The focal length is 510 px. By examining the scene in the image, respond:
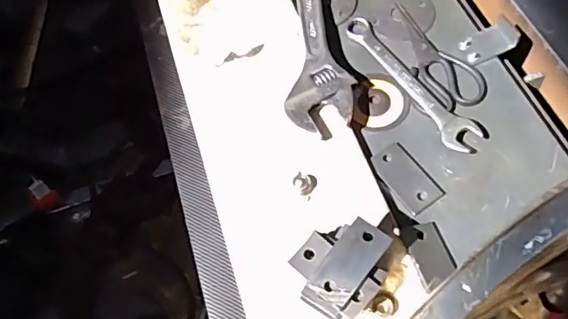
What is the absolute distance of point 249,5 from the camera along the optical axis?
836mm

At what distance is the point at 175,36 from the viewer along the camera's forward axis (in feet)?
2.731

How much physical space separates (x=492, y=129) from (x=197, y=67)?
1.459ft

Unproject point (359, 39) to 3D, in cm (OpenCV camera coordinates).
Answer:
(11.9, -18.9, 78.7)

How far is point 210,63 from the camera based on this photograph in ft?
2.587

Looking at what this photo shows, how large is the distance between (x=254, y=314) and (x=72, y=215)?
1162 mm

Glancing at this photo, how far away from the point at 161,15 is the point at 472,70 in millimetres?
512

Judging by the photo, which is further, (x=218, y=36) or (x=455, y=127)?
(x=218, y=36)

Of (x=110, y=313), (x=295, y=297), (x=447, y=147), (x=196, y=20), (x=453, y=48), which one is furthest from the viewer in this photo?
(x=110, y=313)

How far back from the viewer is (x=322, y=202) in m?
0.668

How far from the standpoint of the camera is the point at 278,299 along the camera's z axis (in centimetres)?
60.4

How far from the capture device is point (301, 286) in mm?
604

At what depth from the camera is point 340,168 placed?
2.247 feet

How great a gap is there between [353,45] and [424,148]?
204mm

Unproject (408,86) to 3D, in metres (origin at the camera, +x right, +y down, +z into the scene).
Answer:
(0.183, -0.108, 0.734)

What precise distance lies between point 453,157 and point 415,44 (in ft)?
0.636

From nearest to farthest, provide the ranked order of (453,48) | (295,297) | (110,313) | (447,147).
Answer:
(295,297), (447,147), (453,48), (110,313)

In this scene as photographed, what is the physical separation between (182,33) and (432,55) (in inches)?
15.74

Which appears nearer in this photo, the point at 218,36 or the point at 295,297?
the point at 295,297

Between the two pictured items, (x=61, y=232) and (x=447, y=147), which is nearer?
(x=447, y=147)

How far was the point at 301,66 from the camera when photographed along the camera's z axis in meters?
0.750

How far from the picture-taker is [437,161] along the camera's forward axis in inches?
27.05

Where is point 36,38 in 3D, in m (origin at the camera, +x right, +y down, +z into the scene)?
(-0.901, -0.449, 1.910)
